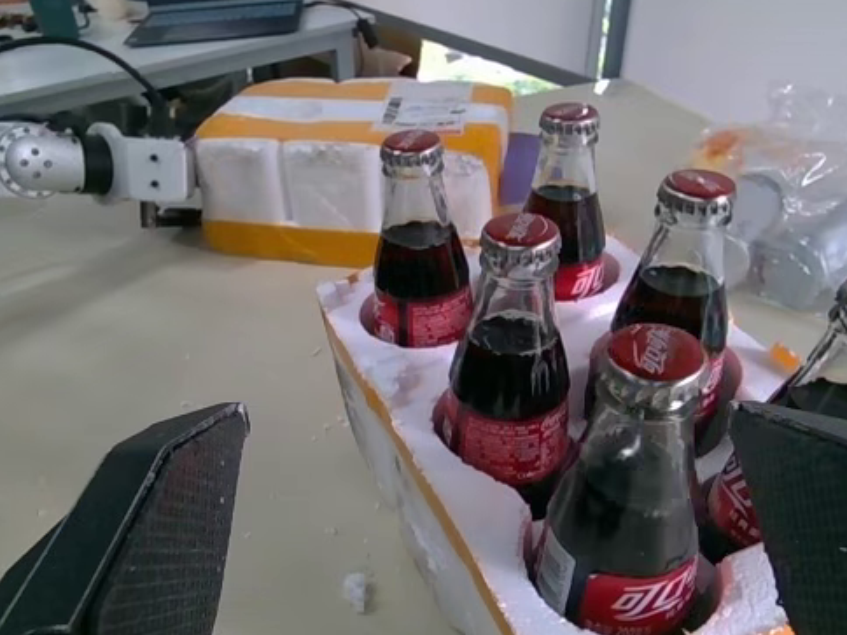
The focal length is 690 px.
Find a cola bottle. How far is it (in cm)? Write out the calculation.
Pixel: (620, 544)
Endpoints: (570, 467), (697, 492)
Span in pixels = √((697 - 570)² + (492 - 467)²) = 129 px
True span ≈ 3.8 cm
Distance = focal length · true span / span in pixels = 690 · 3.8 / 129 = 20.3 cm
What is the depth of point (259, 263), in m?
0.603
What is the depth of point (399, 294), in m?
0.333
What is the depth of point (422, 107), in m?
0.583
